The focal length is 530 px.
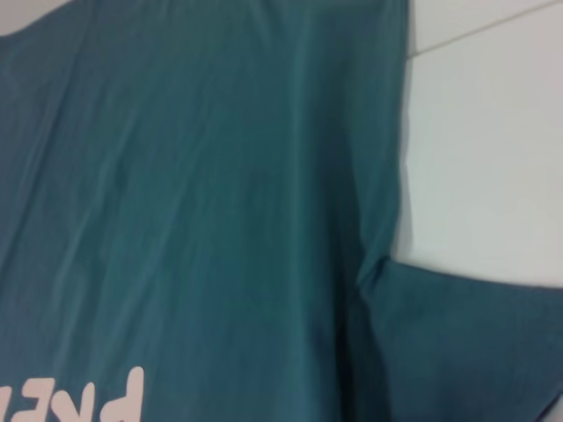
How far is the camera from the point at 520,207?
24.1 centimetres

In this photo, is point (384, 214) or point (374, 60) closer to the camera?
point (384, 214)

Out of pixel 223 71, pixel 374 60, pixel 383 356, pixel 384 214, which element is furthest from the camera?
pixel 223 71

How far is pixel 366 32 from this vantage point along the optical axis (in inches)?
13.76

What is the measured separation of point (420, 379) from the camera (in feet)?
0.74

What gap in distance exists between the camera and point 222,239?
1.057 ft

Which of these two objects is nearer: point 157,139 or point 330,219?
point 330,219

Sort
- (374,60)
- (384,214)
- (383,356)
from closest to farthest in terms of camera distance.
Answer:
(383,356), (384,214), (374,60)

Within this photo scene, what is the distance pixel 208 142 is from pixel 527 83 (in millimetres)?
206

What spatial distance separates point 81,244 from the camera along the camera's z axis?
0.39 metres

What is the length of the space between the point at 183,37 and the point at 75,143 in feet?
0.43

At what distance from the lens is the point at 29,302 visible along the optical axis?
0.39 m

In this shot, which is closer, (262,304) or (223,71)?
(262,304)

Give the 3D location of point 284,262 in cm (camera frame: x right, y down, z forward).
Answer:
(-0.1, 2.7, 29.0)

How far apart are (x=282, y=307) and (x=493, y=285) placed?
10.2 cm

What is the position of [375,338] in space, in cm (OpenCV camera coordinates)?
(4.0, 5.6, 24.0)

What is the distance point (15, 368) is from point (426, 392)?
27.8 cm

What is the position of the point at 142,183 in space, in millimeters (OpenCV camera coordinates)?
(-105, -22, 391)

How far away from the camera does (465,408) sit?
213 mm

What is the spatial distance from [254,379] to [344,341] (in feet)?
0.17

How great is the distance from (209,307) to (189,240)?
0.176 feet

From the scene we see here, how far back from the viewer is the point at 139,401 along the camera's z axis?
0.961ft

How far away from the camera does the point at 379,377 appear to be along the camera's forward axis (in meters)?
0.23
